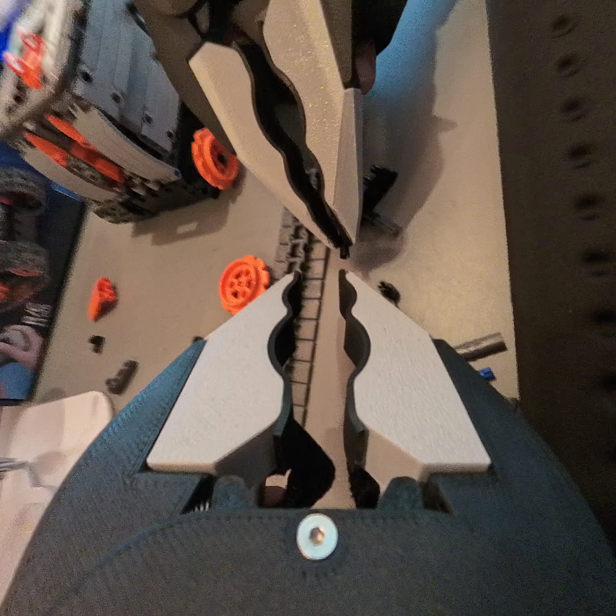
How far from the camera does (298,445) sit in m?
0.17

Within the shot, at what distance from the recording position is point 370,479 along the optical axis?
0.15 m

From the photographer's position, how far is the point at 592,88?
125 millimetres

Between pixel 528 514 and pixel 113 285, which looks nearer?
pixel 528 514

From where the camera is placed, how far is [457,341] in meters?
0.15

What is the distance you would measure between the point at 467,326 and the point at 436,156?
95 mm

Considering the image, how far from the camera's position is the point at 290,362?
0.620 ft

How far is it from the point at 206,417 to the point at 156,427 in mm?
10

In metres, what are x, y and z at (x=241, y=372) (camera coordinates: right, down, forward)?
(-0.017, 0.017, 0.084)

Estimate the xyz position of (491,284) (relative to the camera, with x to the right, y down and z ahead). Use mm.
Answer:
(83, -10, 146)

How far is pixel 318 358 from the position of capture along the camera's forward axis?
7.21 inches

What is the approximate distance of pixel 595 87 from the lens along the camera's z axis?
0.12m

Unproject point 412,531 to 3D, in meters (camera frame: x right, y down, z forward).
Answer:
(0.016, 0.034, 0.049)

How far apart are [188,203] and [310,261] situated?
145 millimetres

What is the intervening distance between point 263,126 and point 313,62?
0.03 m

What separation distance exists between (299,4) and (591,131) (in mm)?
119

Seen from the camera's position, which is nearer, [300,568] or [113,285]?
[300,568]

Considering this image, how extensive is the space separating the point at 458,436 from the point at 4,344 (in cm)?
41.8

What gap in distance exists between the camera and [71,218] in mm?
373

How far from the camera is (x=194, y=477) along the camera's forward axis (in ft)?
0.20
